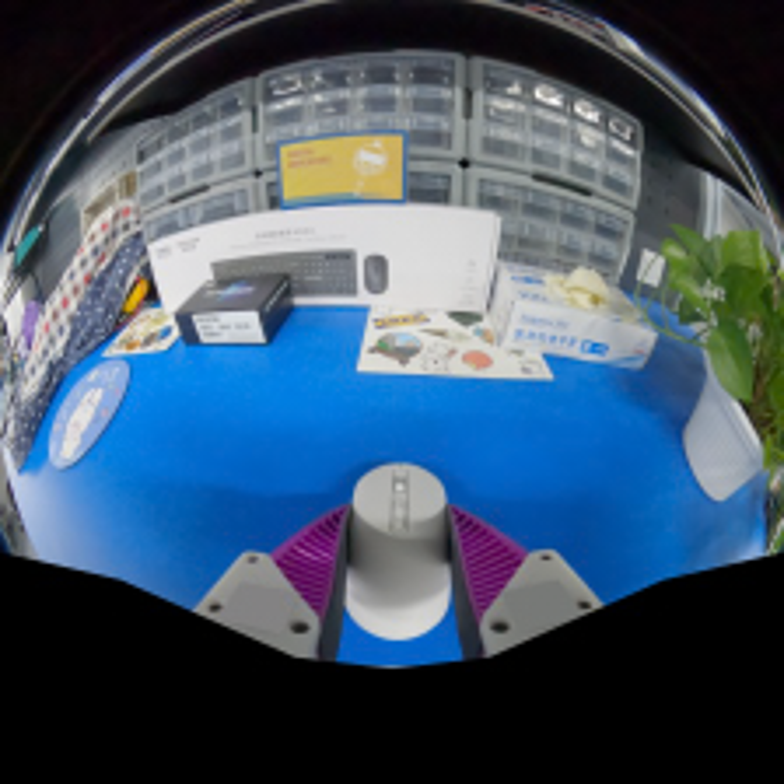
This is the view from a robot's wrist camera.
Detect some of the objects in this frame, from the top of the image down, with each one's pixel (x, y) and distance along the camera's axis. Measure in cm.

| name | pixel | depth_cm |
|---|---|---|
| yellow card | [369, 166] | 26.7 |
| clear plastic drawer cabinet | [425, 180] | 32.5 |
| clear plastic drawer cabinet | [225, 201] | 34.6 |
| clear plastic drawer cabinet | [554, 229] | 34.6 |
| white keyboard box | [407, 257] | 34.3 |
| small black box | [250, 309] | 30.7 |
| white sticker sheet | [152, 330] | 38.5 |
| white sticker sheet | [397, 341] | 33.9 |

